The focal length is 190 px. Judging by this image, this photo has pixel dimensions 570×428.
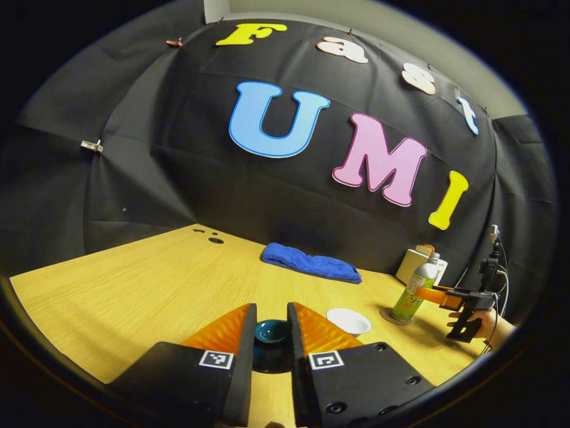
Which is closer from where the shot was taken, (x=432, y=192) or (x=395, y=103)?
(x=395, y=103)

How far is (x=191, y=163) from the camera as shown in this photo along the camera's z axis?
646 mm

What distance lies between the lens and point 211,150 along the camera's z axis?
25.16 inches

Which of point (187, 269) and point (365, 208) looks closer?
point (187, 269)

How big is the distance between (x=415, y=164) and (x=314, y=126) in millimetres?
468

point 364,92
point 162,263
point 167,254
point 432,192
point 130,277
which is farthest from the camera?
point 432,192

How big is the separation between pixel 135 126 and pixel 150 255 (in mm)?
549

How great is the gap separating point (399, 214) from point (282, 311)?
2.196 feet

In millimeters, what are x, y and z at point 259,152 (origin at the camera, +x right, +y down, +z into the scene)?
(-88, -248, 648)

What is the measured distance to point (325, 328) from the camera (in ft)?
0.297

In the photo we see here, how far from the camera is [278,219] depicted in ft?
2.403

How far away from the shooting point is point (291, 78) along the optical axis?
584mm

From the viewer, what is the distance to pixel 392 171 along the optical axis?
2.214 feet

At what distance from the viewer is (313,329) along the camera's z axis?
3.59 inches

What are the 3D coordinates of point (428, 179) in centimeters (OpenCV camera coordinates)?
(65.5, -18.0, 67.5)

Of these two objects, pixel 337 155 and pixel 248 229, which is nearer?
pixel 337 155

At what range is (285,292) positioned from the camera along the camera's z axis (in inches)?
16.23

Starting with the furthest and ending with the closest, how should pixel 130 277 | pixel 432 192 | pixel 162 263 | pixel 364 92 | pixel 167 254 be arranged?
pixel 432 192 > pixel 364 92 > pixel 167 254 > pixel 162 263 > pixel 130 277

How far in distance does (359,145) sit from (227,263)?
0.649 m

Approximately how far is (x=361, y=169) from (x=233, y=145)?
489 mm

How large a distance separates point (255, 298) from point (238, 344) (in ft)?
0.972

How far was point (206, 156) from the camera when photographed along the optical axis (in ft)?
2.115

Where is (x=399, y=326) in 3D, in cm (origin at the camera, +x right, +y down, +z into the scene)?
(26.6, 28.6, 30.2)
